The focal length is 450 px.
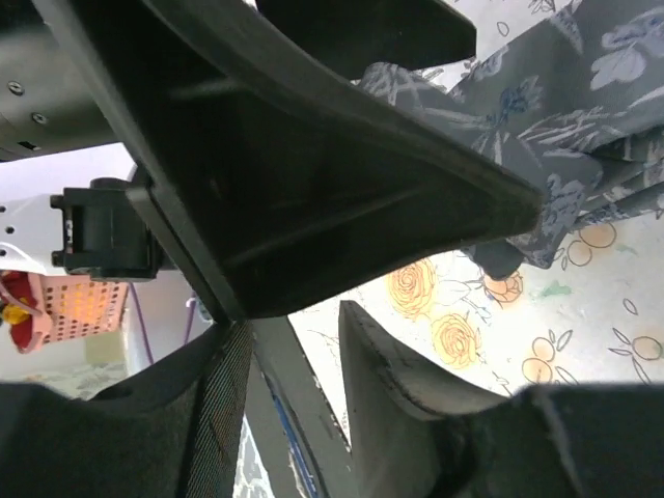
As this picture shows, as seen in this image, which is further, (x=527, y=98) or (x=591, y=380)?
(x=591, y=380)

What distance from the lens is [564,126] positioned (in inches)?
5.34

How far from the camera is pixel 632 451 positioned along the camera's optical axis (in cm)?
3.2

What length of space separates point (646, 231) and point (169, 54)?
0.163m

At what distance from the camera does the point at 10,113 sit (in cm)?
11.3

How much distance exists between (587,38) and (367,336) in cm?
10.6

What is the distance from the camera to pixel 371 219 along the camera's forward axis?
0.110 m

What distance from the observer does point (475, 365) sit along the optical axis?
215mm

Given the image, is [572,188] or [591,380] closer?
[572,188]

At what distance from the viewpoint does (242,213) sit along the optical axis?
0.336 feet

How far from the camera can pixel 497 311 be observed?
20.6 cm

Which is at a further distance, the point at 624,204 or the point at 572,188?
the point at 624,204

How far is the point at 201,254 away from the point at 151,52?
4.0 centimetres

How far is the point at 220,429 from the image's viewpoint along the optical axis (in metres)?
0.084

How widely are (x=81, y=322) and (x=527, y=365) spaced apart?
0.817 meters

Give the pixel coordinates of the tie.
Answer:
(623, 84)

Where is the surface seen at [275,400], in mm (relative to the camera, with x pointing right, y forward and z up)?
(-47, 364, -125)

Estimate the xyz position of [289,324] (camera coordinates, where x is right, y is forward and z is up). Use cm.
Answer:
(-3.3, 34.9, -5.9)
